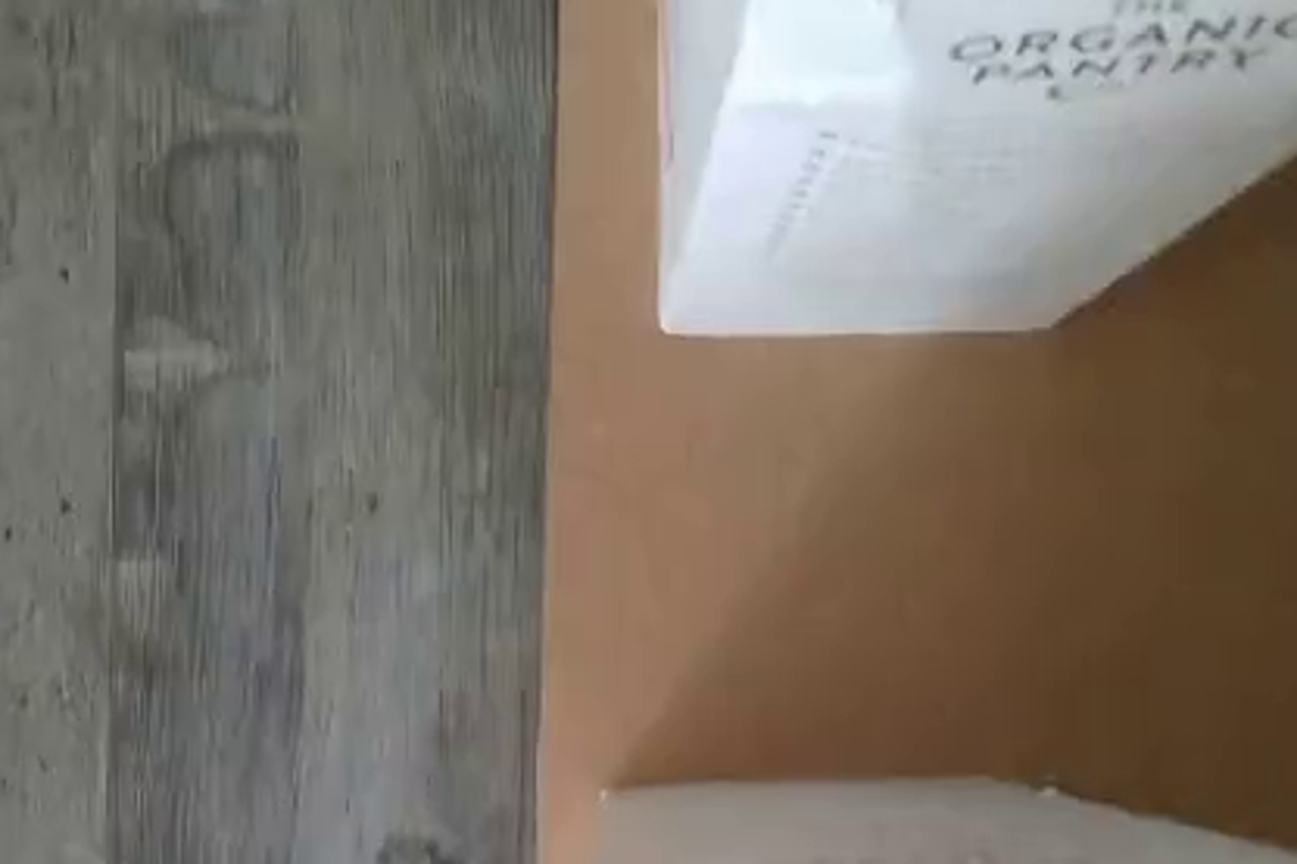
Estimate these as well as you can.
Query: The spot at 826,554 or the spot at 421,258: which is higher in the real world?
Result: the spot at 826,554
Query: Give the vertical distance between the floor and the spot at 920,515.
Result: 7.4 cm
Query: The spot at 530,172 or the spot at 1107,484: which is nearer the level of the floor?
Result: the spot at 530,172
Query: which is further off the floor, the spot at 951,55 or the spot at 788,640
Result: the spot at 951,55
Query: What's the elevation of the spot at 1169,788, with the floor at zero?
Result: 7.6 cm
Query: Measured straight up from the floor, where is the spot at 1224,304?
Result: 7.7 cm
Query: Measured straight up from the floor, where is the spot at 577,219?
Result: 6.9 cm
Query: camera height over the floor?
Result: 39.3 cm
